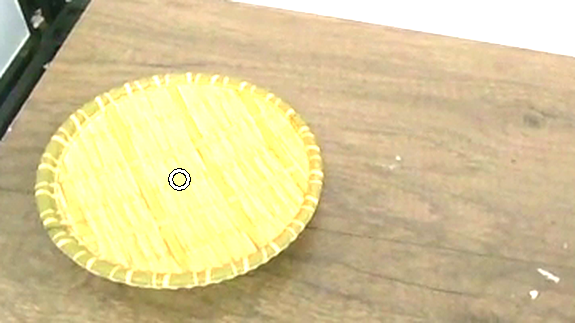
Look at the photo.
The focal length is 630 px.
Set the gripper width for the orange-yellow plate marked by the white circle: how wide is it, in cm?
17.7
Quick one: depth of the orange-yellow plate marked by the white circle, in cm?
41.6
